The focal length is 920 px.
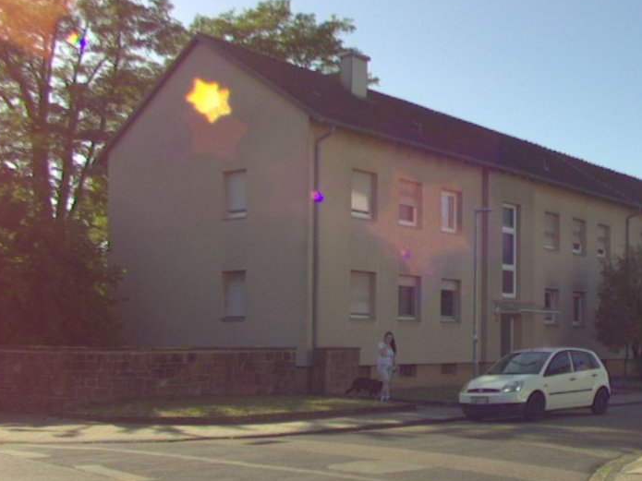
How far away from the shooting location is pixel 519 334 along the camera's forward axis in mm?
31169

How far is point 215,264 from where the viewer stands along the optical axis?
27.3 m

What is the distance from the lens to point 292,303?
81.6 ft

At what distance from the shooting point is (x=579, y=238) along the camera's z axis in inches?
1387

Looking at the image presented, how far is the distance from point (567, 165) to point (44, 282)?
2404cm

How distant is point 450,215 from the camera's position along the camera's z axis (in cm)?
2970

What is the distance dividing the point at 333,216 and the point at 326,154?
1625 millimetres

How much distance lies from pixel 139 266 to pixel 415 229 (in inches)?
340

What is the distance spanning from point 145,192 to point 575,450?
19590 millimetres

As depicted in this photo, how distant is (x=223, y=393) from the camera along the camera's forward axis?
21.7 m

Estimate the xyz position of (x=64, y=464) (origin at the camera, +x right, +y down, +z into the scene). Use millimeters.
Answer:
(-3171, 2773, 12284)

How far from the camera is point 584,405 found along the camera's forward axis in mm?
18587

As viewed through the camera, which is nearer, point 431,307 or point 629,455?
point 629,455

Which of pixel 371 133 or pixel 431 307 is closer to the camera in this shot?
pixel 371 133

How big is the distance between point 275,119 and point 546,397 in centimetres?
1171

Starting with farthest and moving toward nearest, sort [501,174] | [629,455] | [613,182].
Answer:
[613,182]
[501,174]
[629,455]

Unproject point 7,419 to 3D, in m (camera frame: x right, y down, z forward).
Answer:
(-6.23, 3.59, 20.08)

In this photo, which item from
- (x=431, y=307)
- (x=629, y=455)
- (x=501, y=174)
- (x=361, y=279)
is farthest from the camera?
(x=501, y=174)

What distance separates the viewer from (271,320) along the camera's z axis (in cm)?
2549

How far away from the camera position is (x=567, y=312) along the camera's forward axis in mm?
33913

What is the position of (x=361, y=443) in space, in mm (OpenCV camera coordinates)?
(628, 3041, 14168)

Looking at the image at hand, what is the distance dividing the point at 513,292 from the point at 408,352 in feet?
19.3

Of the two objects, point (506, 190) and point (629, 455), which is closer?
point (629, 455)
